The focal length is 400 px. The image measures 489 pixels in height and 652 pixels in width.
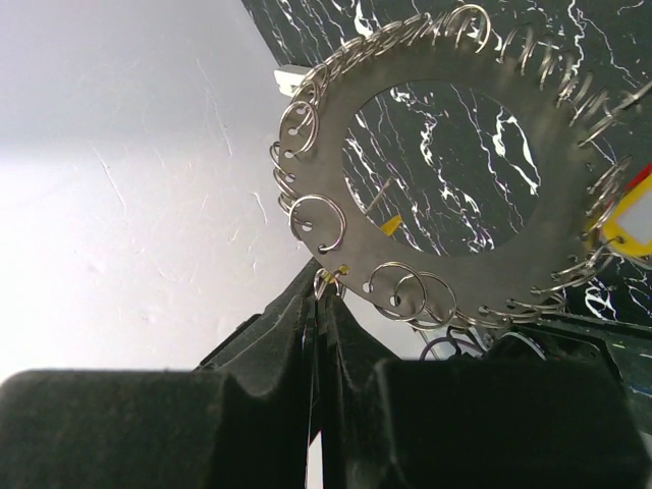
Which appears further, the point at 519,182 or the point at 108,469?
the point at 519,182

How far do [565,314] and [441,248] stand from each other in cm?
17.6

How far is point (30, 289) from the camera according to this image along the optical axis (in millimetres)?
585

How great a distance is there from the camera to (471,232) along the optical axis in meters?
0.46

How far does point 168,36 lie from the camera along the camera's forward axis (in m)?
0.62

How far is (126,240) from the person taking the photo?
62.3 cm

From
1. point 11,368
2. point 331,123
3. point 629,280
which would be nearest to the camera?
point 331,123

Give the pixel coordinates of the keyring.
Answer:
(550, 260)

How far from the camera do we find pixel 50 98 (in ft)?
1.90

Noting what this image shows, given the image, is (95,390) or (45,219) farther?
(45,219)

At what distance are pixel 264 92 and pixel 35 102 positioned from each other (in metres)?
0.34

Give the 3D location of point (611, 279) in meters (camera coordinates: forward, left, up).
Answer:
(0.329, -0.237, -0.026)

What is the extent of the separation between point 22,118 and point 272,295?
45.6 centimetres

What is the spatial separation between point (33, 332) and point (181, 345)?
21.2 centimetres

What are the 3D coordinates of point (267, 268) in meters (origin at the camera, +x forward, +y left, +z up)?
(0.693, 0.102, -0.035)

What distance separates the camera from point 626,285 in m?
0.32

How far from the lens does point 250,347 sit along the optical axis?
8.9cm

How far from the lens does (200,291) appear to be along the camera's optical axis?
0.66m
